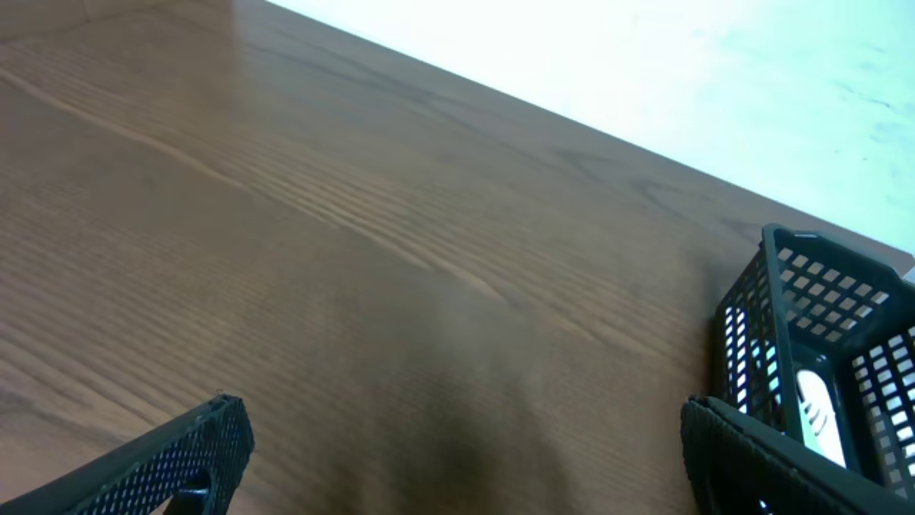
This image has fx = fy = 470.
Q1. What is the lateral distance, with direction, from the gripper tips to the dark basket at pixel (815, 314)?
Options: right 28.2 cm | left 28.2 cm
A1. right 28.2 cm

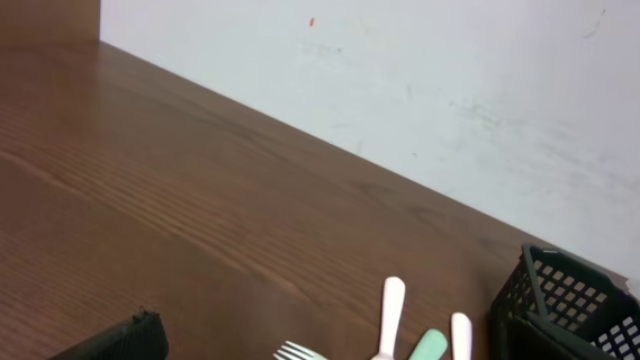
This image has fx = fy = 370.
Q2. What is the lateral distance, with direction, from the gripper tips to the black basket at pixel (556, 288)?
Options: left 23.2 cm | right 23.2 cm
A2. right 23.2 cm

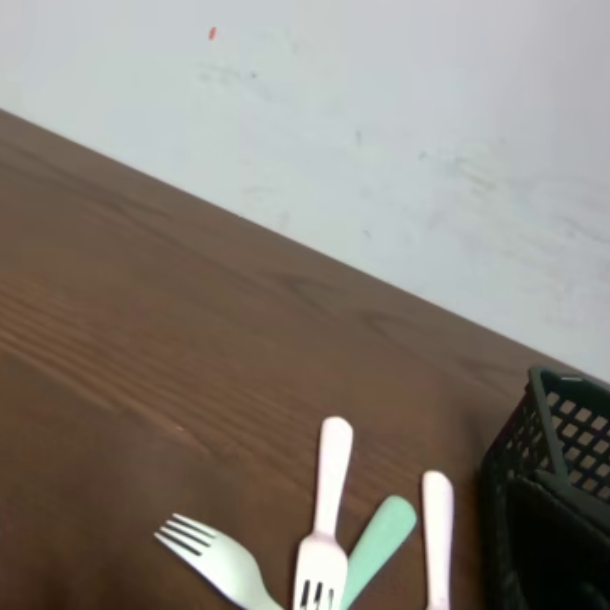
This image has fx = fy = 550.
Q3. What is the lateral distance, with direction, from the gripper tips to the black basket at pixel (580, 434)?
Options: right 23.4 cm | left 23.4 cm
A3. right 23.4 cm

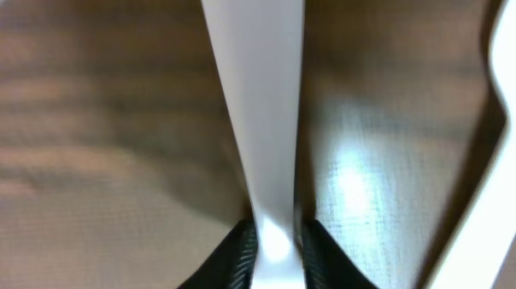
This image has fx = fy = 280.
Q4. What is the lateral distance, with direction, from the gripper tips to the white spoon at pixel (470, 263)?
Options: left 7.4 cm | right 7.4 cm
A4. right 7.4 cm

